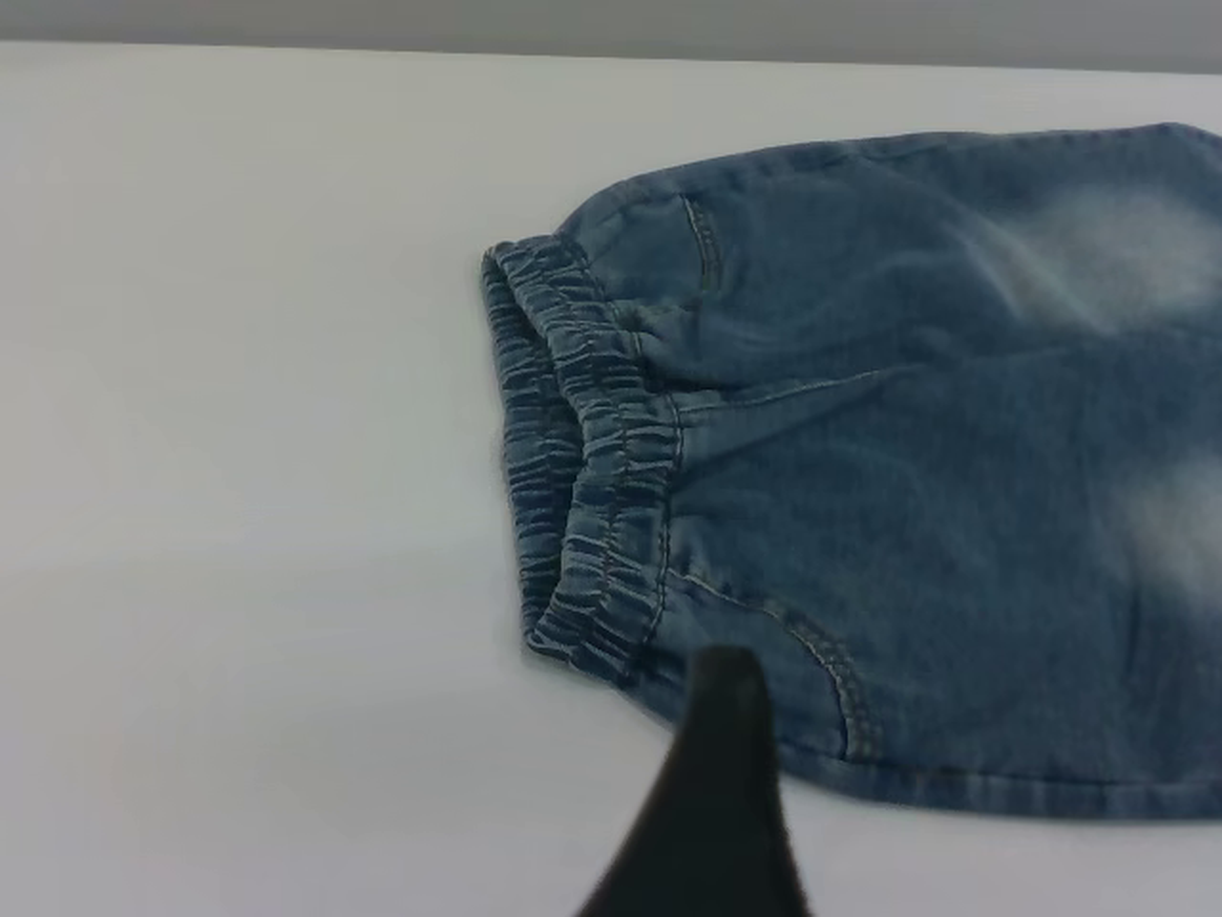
The camera depth at the waistband is 495 millimeters.
To fit around the waistband, the fingers should spread 77 millimeters.
